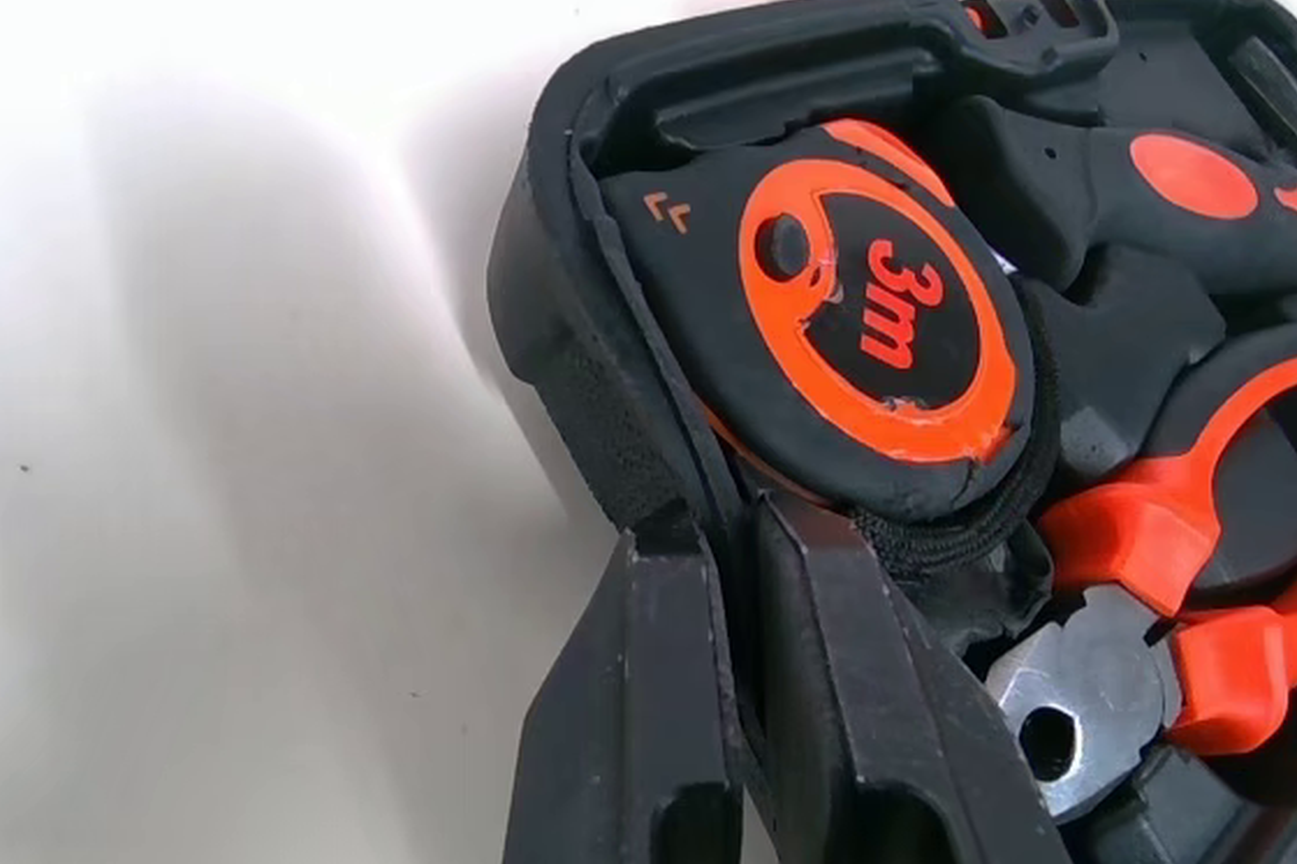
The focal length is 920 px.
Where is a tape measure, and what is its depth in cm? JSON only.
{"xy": [841, 318], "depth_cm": 11.1}
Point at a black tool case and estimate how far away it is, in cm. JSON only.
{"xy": [825, 689], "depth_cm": 6.7}
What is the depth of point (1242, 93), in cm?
19.5
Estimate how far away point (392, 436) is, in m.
0.11
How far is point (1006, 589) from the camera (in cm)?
11.7
